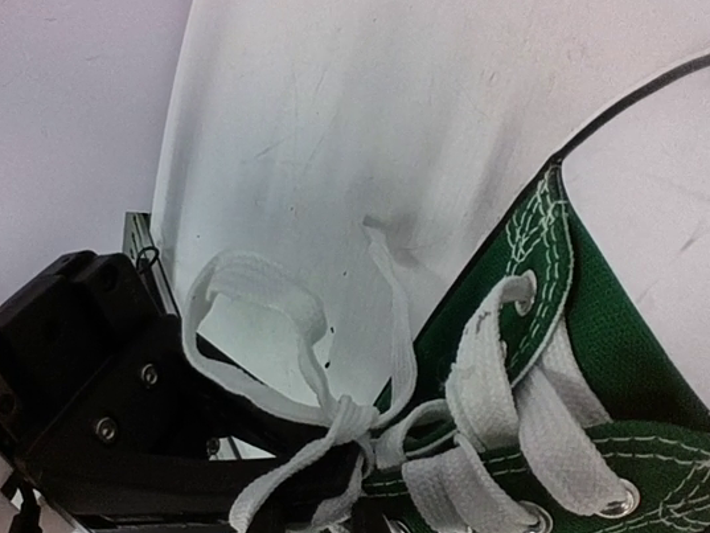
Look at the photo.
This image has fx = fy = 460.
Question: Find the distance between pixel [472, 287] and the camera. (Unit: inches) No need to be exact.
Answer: 4 in

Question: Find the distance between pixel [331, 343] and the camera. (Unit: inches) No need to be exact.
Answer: 8 in

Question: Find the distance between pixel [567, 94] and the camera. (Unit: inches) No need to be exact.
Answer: 5 in

